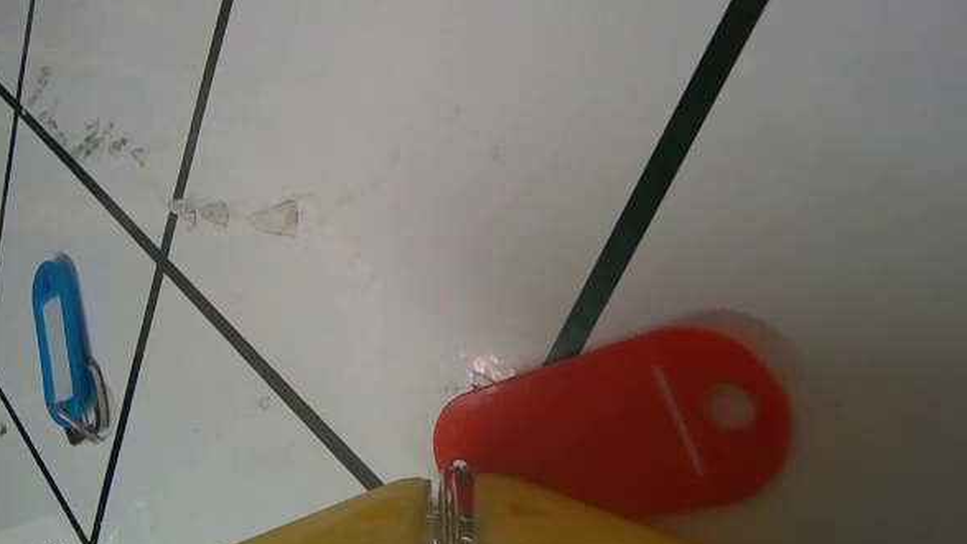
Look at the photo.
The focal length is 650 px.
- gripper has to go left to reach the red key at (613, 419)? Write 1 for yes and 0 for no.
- 0
